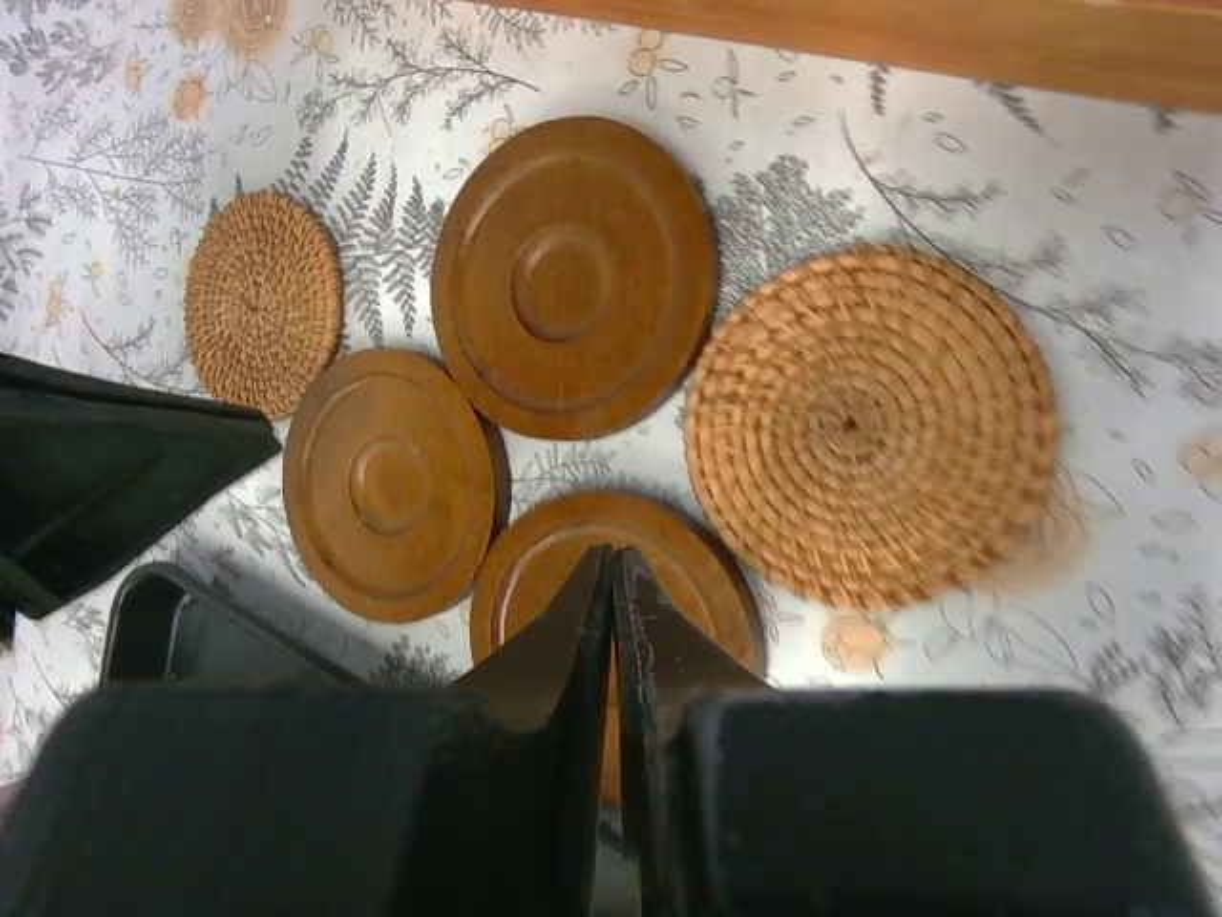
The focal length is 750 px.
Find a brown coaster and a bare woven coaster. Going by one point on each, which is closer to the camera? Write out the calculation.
Brown coaster: at (575, 268), depth ≈ 25.5 cm
Bare woven coaster: at (871, 430), depth ≈ 21.8 cm
Compare the depths: 21.8 < 25.5
Closer to the camera: bare woven coaster
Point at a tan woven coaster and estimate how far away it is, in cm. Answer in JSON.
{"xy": [264, 287], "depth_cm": 32.2}
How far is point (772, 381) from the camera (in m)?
0.231
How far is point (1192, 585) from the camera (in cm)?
19.2
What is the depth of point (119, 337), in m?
0.379
